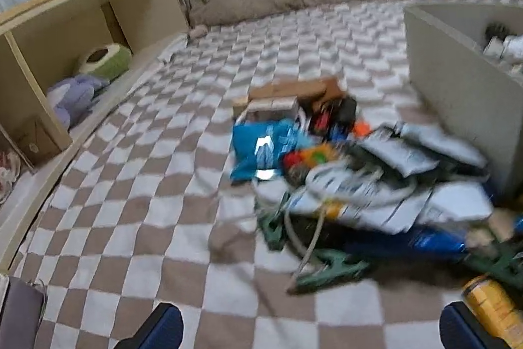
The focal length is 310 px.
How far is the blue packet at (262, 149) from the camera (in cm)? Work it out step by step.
Actual size: about 6.1 cm
Edges: (234, 152), (297, 147)
Size in the image = sqrt((297 - 234)^2 + (152 - 147)^2) = 63 px
Distance from the camera = focal length * actual size / size in the image = 310 * 6.1 / 63 = 30.0 cm
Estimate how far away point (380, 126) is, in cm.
29.3
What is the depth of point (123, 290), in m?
0.212
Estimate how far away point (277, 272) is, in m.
0.206
